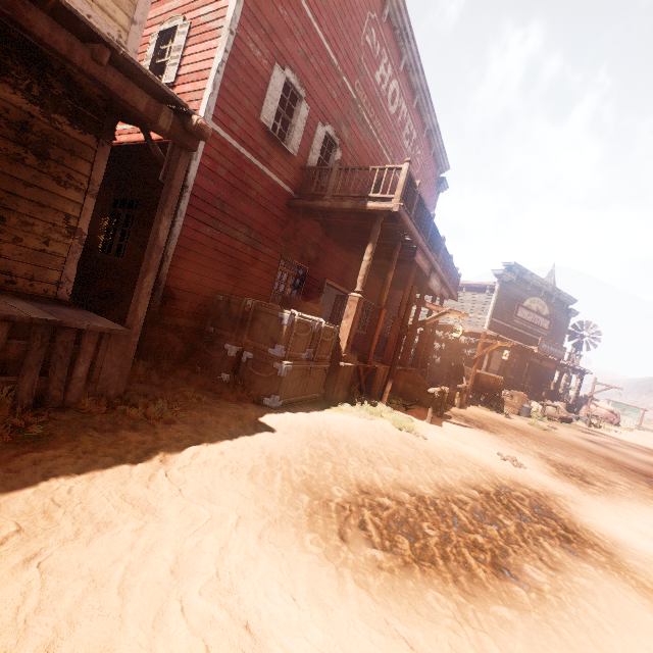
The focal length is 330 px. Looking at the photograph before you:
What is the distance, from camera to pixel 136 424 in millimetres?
3818

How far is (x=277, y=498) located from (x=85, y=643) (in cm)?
176

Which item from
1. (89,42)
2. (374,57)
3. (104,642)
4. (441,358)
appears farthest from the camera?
(441,358)

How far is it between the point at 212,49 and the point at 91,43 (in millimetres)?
4483

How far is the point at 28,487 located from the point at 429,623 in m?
3.00

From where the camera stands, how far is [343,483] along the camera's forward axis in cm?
384

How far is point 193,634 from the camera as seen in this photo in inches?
66.6

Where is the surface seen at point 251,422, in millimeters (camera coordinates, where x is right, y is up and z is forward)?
(-1142, -1468, 4973)

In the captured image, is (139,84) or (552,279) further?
(552,279)

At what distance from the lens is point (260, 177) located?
8.01 m

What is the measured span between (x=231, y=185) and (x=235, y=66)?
2275mm

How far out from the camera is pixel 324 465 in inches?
164

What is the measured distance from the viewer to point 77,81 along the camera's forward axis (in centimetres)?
463

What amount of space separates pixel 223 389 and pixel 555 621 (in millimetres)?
5253

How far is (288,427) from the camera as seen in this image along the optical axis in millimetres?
5242

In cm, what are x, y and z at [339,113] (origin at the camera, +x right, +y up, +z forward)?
(39, 654, 1003)

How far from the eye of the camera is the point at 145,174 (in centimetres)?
714

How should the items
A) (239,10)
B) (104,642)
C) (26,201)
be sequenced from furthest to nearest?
(239,10) > (26,201) > (104,642)

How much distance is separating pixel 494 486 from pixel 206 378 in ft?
17.6

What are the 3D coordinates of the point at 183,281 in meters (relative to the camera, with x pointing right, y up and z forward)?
(-3.03, 0.96, 6.91)

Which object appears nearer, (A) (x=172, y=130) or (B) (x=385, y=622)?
(B) (x=385, y=622)

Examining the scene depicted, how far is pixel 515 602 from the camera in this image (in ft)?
8.65

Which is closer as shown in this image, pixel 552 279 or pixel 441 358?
pixel 441 358
